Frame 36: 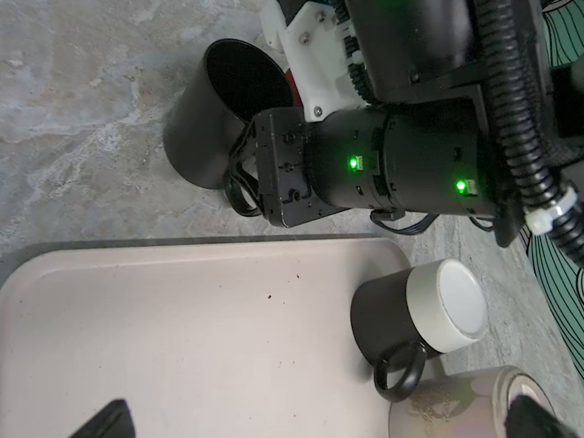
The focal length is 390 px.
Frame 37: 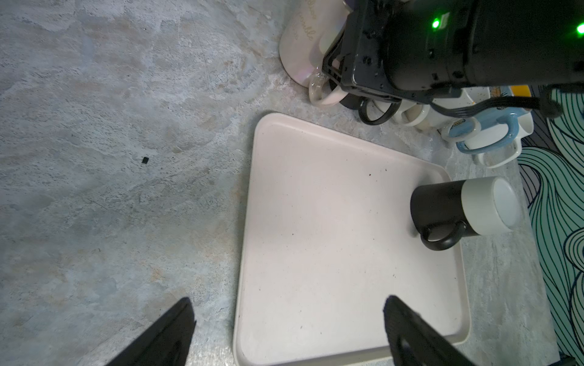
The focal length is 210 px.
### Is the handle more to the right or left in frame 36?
right

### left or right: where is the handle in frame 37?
right

